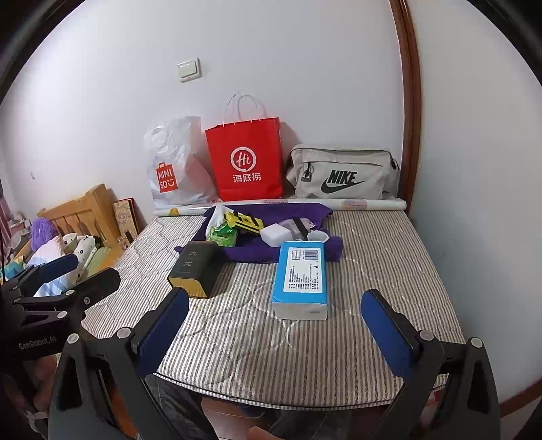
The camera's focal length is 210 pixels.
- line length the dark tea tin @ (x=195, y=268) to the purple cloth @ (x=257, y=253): 5.6in
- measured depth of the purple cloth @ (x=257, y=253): 18.3in
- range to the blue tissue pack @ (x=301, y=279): 13.8in
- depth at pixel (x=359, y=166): 23.5in
